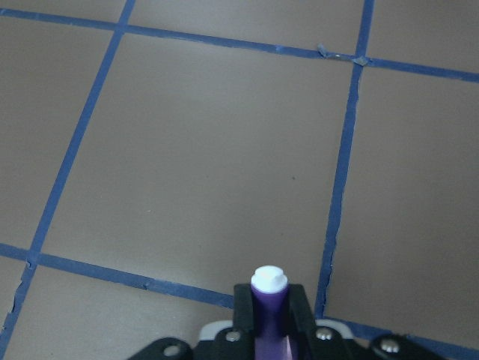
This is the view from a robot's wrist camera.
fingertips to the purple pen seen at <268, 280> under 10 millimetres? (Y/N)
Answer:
N
